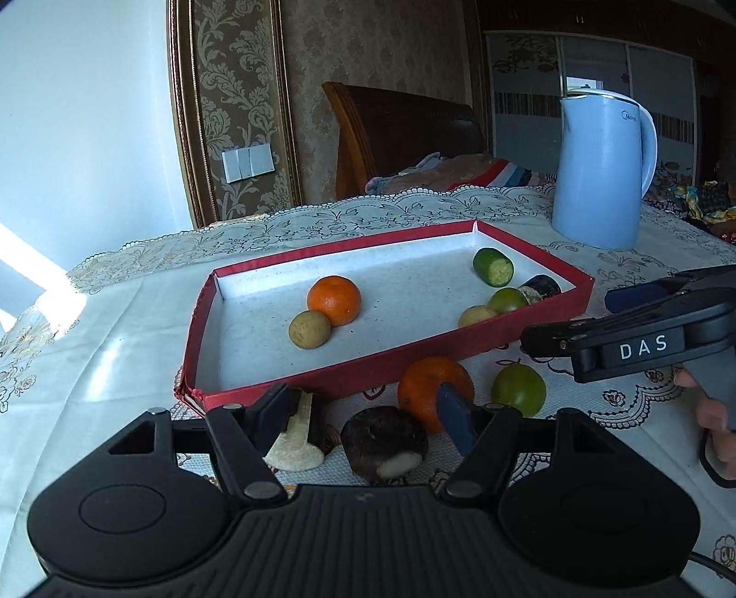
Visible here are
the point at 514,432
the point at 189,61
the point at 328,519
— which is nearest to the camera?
the point at 328,519

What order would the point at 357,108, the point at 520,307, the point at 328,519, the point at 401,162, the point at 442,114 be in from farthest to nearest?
the point at 442,114
the point at 401,162
the point at 357,108
the point at 520,307
the point at 328,519

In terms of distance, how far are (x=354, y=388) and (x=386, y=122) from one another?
4.612 feet

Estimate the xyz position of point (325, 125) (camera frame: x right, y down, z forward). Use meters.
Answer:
(-0.147, -0.690, 1.187)

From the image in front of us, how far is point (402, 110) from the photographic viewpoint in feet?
4.792

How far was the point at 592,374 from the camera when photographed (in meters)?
0.135

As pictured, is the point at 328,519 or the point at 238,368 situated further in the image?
the point at 238,368

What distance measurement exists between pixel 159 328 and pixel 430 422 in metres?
0.275

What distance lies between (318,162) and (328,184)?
106 mm

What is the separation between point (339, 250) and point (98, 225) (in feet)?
2.289

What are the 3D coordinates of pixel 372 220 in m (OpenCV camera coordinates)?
(0.014, -0.141, 0.555)

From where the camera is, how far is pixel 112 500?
45 mm

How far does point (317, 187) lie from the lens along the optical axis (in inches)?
48.54

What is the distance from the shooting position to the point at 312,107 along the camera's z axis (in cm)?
110.6

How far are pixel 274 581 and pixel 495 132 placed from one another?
399.3 centimetres

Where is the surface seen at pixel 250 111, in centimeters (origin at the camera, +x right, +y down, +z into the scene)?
(-33.2, -56.7, 85.0)

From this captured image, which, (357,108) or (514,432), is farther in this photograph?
(357,108)

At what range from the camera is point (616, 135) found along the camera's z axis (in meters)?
0.335

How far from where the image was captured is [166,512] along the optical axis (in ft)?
0.155

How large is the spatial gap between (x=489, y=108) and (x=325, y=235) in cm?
338.3

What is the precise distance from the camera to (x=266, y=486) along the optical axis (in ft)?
0.198

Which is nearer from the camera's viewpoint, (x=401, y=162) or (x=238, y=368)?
(x=238, y=368)

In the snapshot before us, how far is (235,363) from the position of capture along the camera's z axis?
24.8cm
